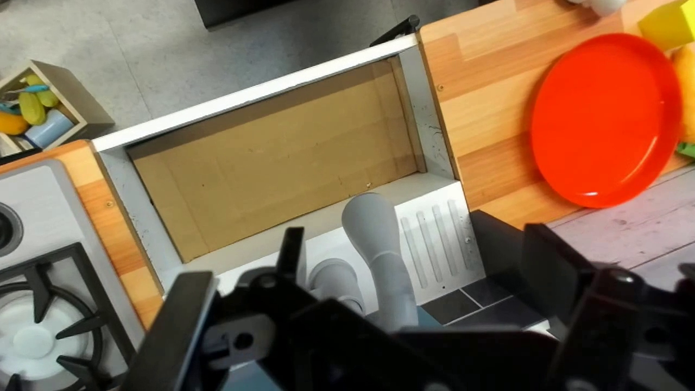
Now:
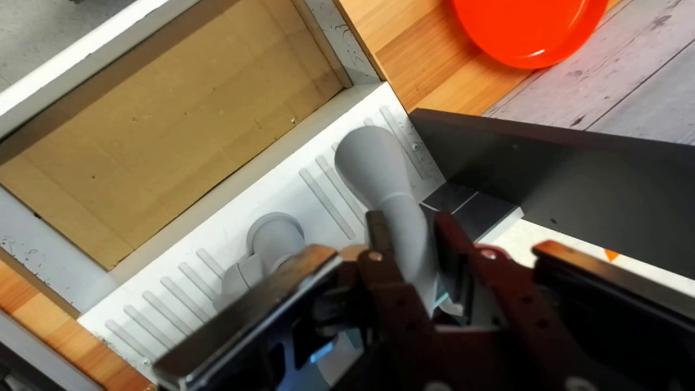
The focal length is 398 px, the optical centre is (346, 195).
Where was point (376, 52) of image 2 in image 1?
[458, 156]
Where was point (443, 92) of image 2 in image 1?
[503, 202]
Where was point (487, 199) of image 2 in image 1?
[519, 304]
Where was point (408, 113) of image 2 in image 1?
[470, 211]
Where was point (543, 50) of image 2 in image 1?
[596, 192]
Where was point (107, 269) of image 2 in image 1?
[184, 261]
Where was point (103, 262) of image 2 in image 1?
[183, 255]
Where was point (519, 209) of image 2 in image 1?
[546, 322]
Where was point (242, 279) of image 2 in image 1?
hidden
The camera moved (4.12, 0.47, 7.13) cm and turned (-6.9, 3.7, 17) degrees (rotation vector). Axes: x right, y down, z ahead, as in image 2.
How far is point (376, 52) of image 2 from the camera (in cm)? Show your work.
Match in image 1: (458, 156)
Lens distortion: small
With the camera's turn undone = (458, 156) rotated by (6.9, -3.7, -17) degrees = (410, 81)
Disparity in x = 410 − 376 = 34 px
Pixels from centre = 410 − 346 = 64 px
Depth = (focal length × move right − pixels from centre × move ahead) ÷ disparity = (398 × 4.12 − 64 × 7.13) ÷ 34 = (1639.76 − 456.32) ÷ 34 = 1183.44 ÷ 34 = 34.8 cm
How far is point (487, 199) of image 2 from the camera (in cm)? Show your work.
Match in image 1: (519, 304)
Lens distortion: small
With the camera's turn undone = (519, 304) rotated by (6.9, -3.7, -17) degrees = (503, 204)
Disparity in x = 503 − 487 = 16 px
Pixels from centre = 503 − 346 = 157 px
Depth = (focal length × move right − pixels from centre × move ahead) ÷ disparity = (398 × 4.12 − 157 × 7.13) ÷ 16 = (1639.76 − 1119.41) ÷ 16 = 520.35 ÷ 16 = 32.5 cm
